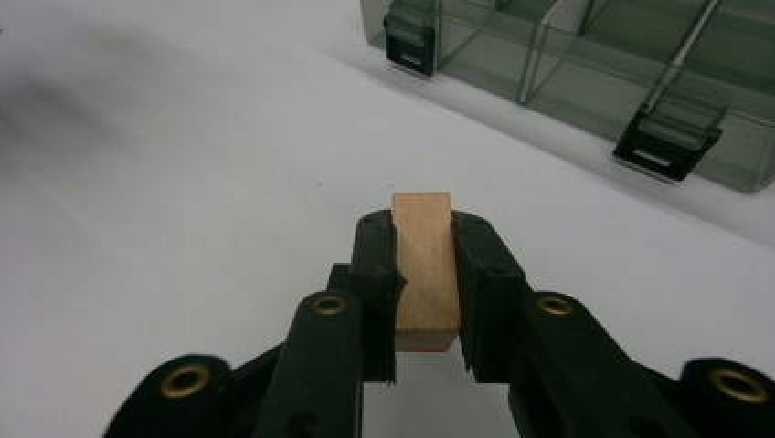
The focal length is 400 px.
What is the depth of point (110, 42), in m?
0.242
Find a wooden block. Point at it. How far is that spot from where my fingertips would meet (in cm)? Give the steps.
Where the fingertips would meet: pixel (418, 241), depth ≈ 11.2 cm
Wooden block: pixel (428, 305), depth ≈ 8.4 cm
Ahead = object depth − fingertip depth = 8.4 − 11.2 = -2.8 cm
Right of the fingertips ≈ 0.0 cm
Down from the fingertips ≈ 1.2 cm
Distance = √(ahead² + right² + down²) = √((-2.8)² + 0.0² + 1.2²) = 3.0 cm
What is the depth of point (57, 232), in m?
0.163
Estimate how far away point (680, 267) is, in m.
0.137
